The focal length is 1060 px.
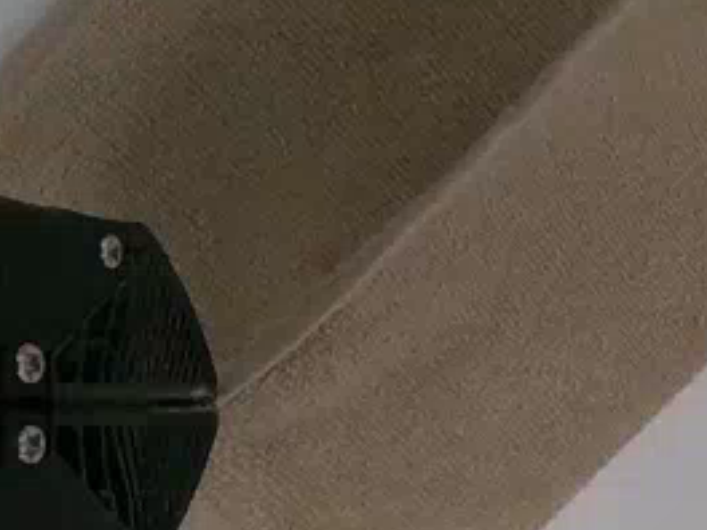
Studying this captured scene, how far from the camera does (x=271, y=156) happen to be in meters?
0.283

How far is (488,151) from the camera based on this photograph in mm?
282

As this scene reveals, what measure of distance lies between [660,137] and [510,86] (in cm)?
4.4

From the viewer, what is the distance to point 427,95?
287 mm

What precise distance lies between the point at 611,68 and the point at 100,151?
132 mm

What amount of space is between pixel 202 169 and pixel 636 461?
6.25 inches

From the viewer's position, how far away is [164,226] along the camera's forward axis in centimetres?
28.3

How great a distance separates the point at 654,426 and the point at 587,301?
0.058m

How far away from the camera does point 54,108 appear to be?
0.898ft

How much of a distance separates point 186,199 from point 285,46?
4.6 centimetres

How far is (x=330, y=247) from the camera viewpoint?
290 millimetres

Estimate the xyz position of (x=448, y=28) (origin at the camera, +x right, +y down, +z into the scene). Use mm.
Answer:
(26, -61, 285)

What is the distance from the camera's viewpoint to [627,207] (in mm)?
292

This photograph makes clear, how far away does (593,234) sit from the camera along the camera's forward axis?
11.46 inches

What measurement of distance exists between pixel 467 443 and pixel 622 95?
4.16 inches

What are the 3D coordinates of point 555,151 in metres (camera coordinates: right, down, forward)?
(0.054, -0.031, 0.285)

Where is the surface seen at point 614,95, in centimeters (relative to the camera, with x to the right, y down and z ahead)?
(7.0, -4.6, 28.5)

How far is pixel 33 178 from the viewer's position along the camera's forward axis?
27.6cm
